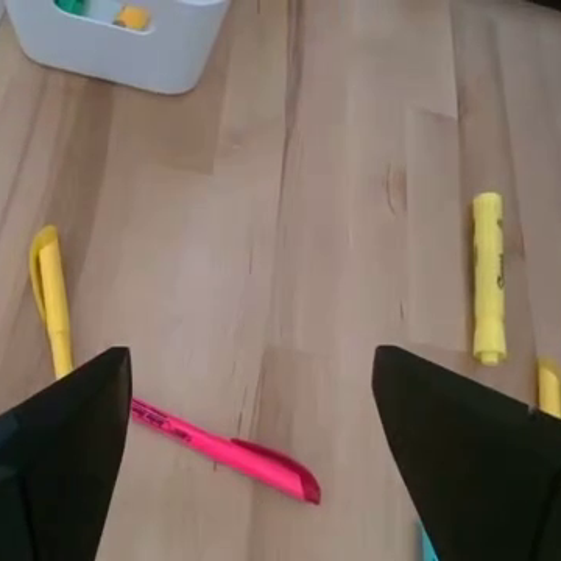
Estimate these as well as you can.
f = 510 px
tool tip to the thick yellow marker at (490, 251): 0.29 m
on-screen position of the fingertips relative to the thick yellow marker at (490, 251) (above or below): below
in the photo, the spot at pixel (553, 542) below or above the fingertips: below
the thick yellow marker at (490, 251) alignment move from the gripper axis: right 0.17 m and down 0.04 m
